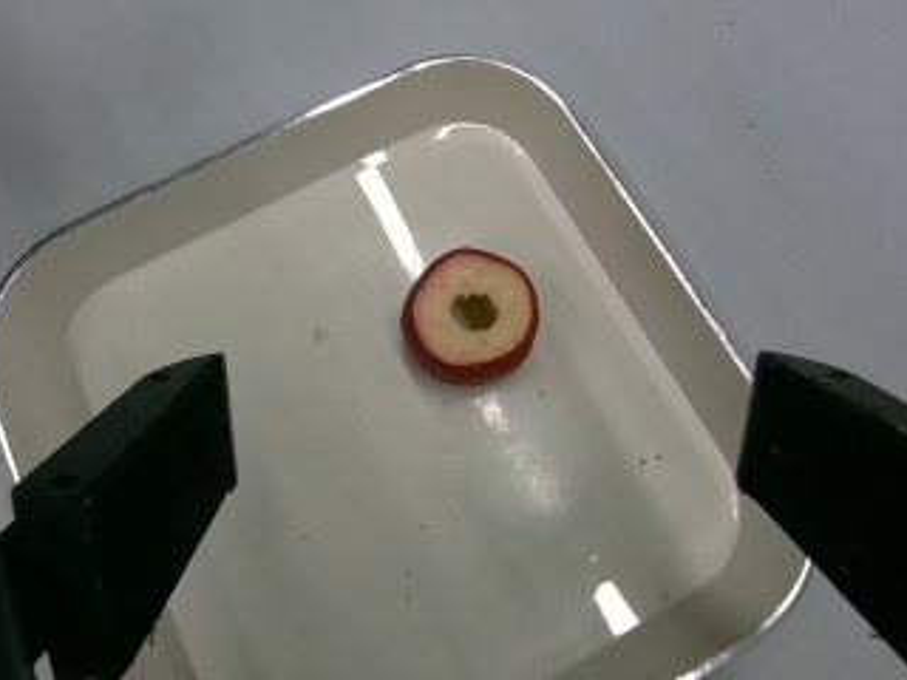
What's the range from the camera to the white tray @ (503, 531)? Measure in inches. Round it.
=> Approx. 6 in
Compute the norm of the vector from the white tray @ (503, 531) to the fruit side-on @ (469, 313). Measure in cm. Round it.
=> Approx. 5 cm
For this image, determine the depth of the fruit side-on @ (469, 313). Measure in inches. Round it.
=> Approx. 5 in
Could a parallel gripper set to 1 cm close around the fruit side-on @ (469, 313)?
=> No
